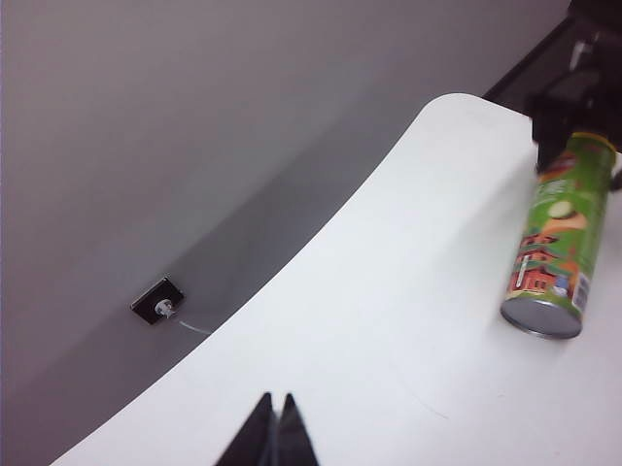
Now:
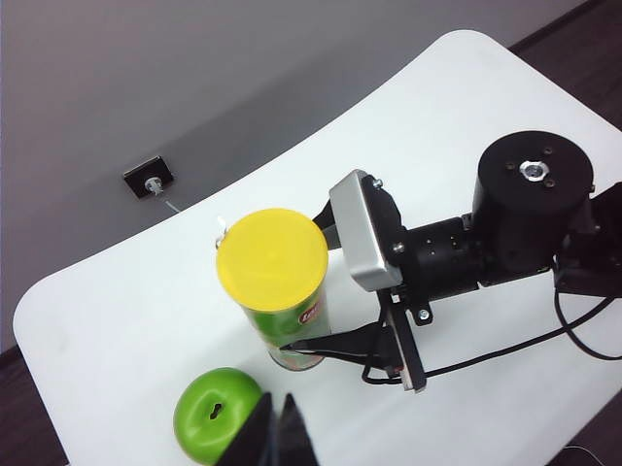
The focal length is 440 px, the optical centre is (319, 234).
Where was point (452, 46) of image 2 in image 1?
[437, 113]
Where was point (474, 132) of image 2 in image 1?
[486, 197]
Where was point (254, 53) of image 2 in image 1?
[241, 158]
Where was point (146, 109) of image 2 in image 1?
[143, 236]
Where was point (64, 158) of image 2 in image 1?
[67, 305]
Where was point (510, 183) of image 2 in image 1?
moved
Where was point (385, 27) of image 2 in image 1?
[364, 103]
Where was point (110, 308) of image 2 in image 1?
out of view
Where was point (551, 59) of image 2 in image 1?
[534, 91]
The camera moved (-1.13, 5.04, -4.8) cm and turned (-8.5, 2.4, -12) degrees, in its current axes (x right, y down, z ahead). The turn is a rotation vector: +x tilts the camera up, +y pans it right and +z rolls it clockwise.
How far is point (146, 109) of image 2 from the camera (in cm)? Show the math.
Same point in image 1: (143, 236)
Lens distortion: small
With the camera's turn undone = (143, 236) rotated by (8.5, -2.4, 12) degrees = (129, 130)
Shift in y = 130 - 109 = 21 px
Pixels from centre = 130 - 234 = -104 px
Depth = (focal length * move down - pixels from centre * move ahead) / shift = (440 * 5.04 - (-104) * (-4.8)) / 21 = (2217.6 - 499.2) / 21 = 1718.4 / 21 = 81.8 cm
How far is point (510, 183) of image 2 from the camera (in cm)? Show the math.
Same point in image 1: it moved, so can't triangulate
Estimated depth ≈ 24.7 cm
